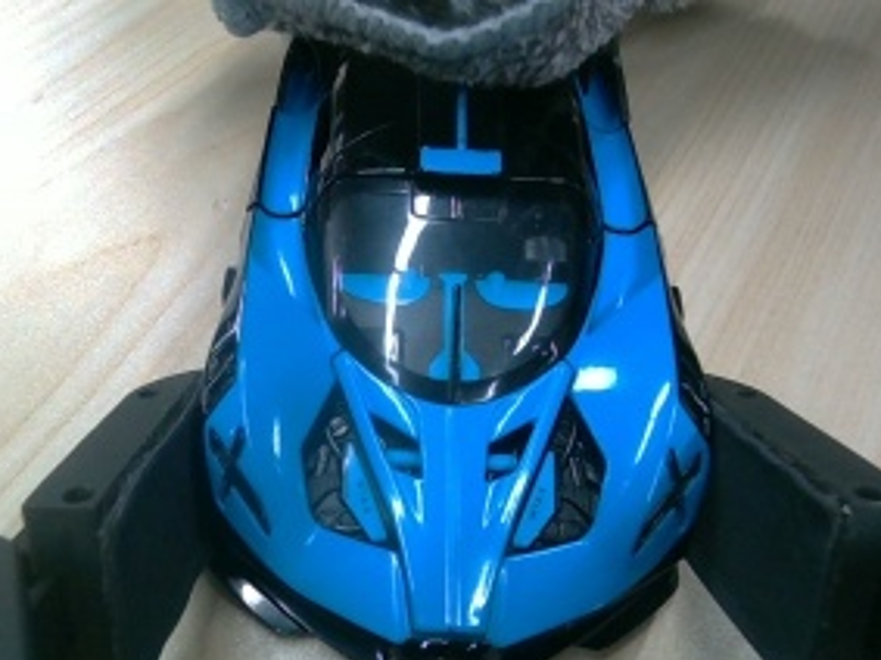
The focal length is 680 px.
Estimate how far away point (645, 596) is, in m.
0.085
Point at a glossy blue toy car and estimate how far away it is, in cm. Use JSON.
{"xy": [459, 396], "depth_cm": 8.1}
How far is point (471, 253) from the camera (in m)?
0.087
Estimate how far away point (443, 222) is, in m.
0.088
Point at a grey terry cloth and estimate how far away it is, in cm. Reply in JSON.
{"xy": [496, 42], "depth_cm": 9.0}
